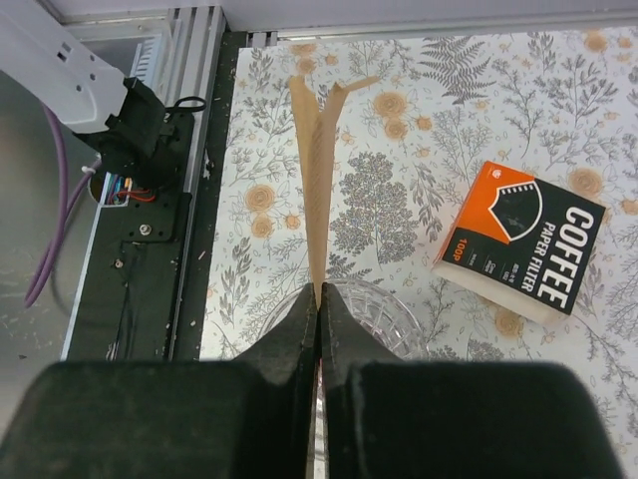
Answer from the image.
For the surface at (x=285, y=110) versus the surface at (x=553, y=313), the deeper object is the surface at (x=285, y=110).
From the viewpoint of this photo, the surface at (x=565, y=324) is 42.2cm away.
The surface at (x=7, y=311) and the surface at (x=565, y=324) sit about 66.6cm from each other.
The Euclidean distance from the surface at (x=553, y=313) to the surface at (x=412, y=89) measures 34.4cm.
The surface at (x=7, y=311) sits 48.7cm from the camera.
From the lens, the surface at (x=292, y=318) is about 10.5cm away.
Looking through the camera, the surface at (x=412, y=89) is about 54.3cm away.
